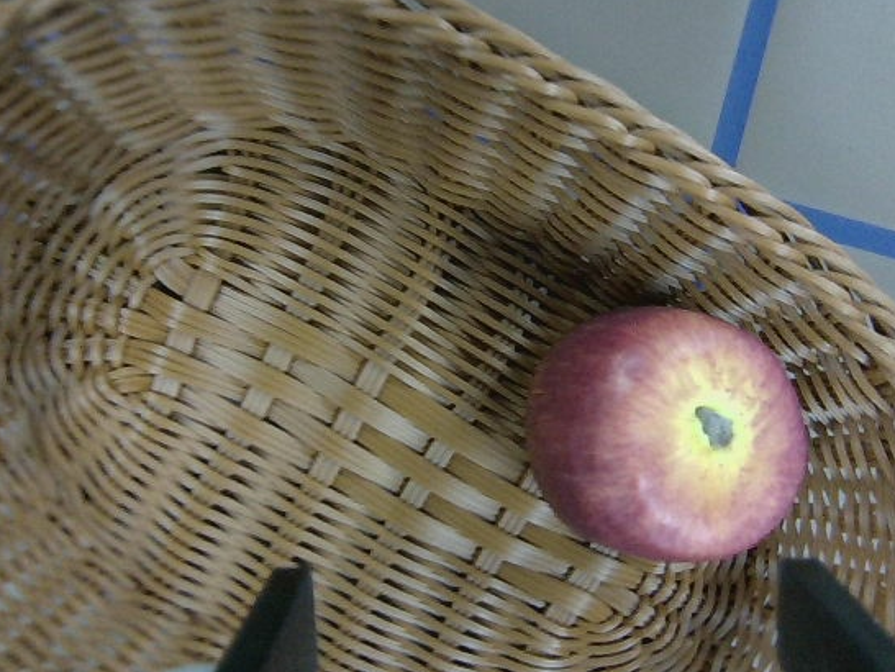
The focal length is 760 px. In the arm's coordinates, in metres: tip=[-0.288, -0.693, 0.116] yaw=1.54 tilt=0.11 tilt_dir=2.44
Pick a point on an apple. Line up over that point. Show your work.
Apple: pixel (669, 441)
Where the gripper would land: (501, 476)
Error right in the image ≈ 0.039 m
Error up in the image ≈ 0.022 m
Image right, in the arm's axes = (cos(yaw), sin(yaw)) = (cos(1.54), sin(1.54)) = (0.031, 1.000)
Image up, in the arm's axes = (-sin(yaw), cos(yaw)) = (-1.000, 0.031)
Move = error right * image right + error up * image up = 0.039 * (0.031, 1.000) + 0.022 * (-1.000, 0.031) = (-0.021, 0.040) m
Goal = tip + move = (-0.288, -0.693) + (-0.021, 0.040) = (-0.309, -0.653) m
Distance to move = sqrt((-0.021)^2 + 0.040^2) = 0.045 m
Lined up before the move (within 0.02 m)? 0.045 >= 0.02, so no
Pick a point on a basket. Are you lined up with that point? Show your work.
Basket: pixel (290, 208)
Where the gripper would land: (501, 476)
Error right in the image ≈ -0.069 m
Error up in the image ≈ 0.092 m
Image right, in the arm's axes = (cos(yaw), sin(yaw)) = (cos(1.54), sin(1.54)) = (0.031, 1.000)
Image up, in the arm's axes = (-sin(yaw), cos(yaw)) = (-1.000, 0.031)
Move = error right * image right + error up * image up = -0.069 * (0.031, 1.000) + 0.092 * (-1.000, 0.031) = (-0.094, -0.066) m
Goal = tip + move = (-0.288, -0.693) + (-0.094, -0.066) = (-0.382, -0.759) m
Distance to move = sqrt((-0.094)^2 + (-0.066)^2) = 0.115 m
Lined up (within 0.02 m)? 0.115 >= 0.02, so no
